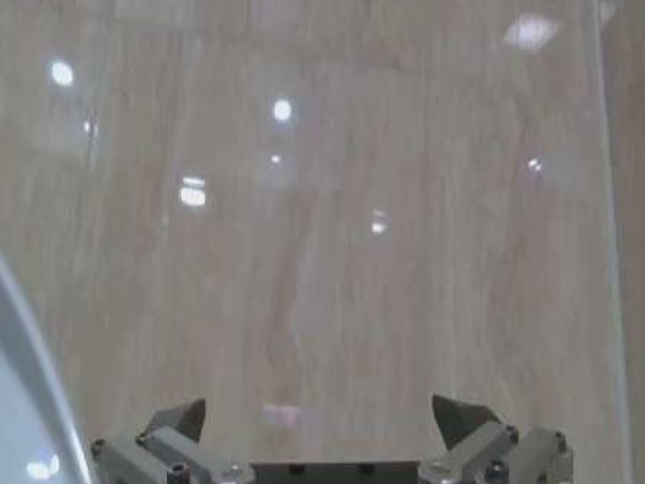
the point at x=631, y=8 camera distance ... 26 in.
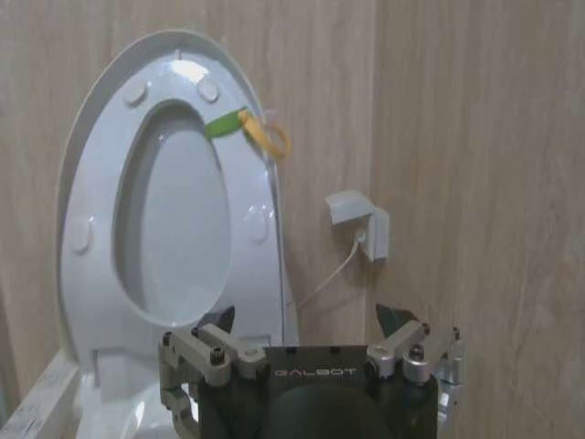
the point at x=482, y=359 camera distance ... 18 in.
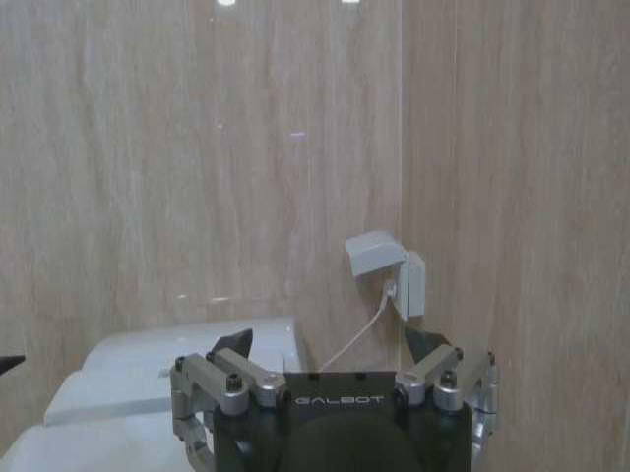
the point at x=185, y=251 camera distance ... 30 in.
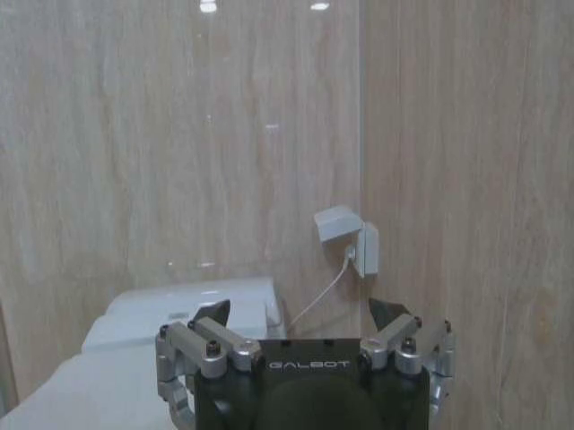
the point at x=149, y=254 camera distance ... 33 in.
